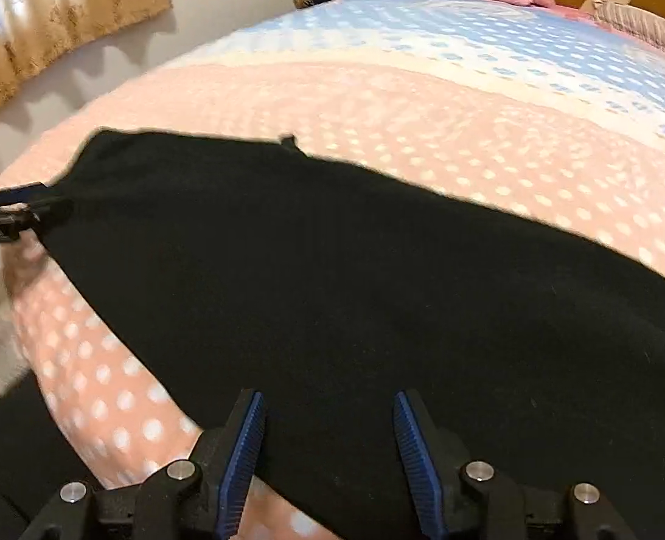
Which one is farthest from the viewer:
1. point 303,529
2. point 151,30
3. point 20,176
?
point 151,30

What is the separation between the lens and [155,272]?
190mm

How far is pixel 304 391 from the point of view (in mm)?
134

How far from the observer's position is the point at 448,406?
119 mm

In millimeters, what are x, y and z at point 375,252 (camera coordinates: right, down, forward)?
(20, -8, 172)

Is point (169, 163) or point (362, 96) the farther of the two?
point (362, 96)

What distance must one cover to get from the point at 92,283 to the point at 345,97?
26.9 cm

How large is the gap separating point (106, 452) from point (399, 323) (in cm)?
15.0

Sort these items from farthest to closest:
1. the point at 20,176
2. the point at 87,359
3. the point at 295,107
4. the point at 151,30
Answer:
the point at 151,30 > the point at 20,176 > the point at 295,107 > the point at 87,359

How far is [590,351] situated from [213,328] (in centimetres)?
15.7

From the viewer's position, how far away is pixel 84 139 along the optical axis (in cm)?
39.2

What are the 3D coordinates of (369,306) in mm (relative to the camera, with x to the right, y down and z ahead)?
(15, 15, 155)

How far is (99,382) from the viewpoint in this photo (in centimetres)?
15.8

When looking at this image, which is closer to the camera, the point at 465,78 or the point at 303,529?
the point at 303,529

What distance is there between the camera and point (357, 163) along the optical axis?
0.784ft

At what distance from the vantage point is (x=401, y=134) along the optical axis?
0.861ft

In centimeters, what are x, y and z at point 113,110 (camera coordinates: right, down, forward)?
(-32.3, -24.5, 45.5)

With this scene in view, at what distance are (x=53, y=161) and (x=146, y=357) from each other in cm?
39.8

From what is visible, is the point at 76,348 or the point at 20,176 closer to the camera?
the point at 76,348

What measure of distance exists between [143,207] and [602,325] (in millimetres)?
268

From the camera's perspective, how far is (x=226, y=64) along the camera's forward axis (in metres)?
0.51

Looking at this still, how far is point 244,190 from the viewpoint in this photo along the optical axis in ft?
0.72

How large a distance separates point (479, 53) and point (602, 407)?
48.7 centimetres
